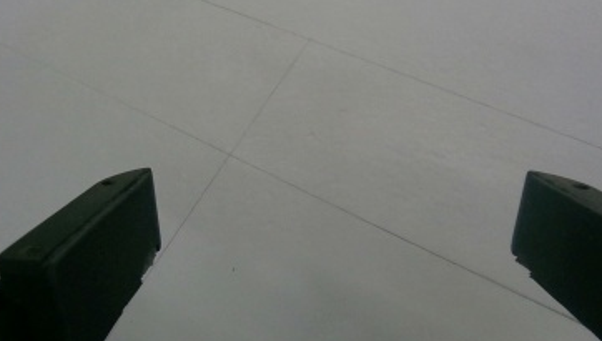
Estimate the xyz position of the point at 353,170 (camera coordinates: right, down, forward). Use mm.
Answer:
(27, 0, 188)

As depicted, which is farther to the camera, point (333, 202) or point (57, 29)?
point (57, 29)

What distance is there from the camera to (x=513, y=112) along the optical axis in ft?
0.65

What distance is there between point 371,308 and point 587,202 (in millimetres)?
109

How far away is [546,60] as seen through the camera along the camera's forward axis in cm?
21.4

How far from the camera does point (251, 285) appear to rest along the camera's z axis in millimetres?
166

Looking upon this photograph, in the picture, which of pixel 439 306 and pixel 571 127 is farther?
pixel 571 127

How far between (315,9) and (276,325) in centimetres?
19.3

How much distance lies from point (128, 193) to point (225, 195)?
0.10 metres

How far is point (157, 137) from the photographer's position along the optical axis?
200mm

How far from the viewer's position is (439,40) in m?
0.22

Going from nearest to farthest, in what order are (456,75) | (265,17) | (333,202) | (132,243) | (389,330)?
(132,243), (389,330), (333,202), (456,75), (265,17)

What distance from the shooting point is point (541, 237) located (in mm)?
79

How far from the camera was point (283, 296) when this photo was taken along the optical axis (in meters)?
0.16

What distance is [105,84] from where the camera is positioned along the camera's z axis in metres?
0.22

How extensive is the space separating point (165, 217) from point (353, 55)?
0.14 metres

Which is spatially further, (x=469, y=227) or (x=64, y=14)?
(x=64, y=14)

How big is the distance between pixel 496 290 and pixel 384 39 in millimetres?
154

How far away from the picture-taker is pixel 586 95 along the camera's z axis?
0.664ft

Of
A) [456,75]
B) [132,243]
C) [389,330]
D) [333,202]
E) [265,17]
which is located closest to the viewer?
[132,243]

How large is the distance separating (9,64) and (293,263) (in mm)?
220

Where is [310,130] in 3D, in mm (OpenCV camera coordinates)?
(5, -22, 199)

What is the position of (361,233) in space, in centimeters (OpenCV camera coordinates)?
(2.9, 3.0, 17.5)
